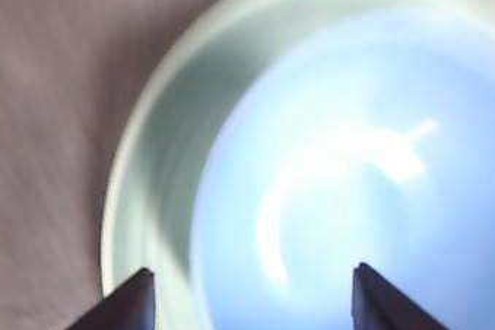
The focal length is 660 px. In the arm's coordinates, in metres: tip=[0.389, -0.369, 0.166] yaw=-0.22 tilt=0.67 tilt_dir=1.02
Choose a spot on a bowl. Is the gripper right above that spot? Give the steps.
Bowl: pixel (392, 244)
Where the gripper would land: (173, 297)
Offset right in the picture ≈ 0.089 m
Offset up in the picture ≈ 0.021 m
Picture right, in the arm's axes = (cos(yaw), sin(yaw)) = (cos(-0.22), sin(-0.22)) = (0.976, -0.218)
Picture up, in the arm's axes = (-sin(yaw), cos(yaw)) = (0.218, 0.976)
Move = offset right × picture right + offset up × picture up = 0.089 × (0.976, -0.218) + 0.021 × (0.218, 0.976) = (0.091, 0.001) m
New position = tip + move = (0.389, -0.369) + (0.091, 0.001) = (0.480, -0.368) m
Length of the move = √(0.091² + 0.001²) = 0.091 m
Lined up (within 0.02 m)? 0.091 ≥ 0.02, so no
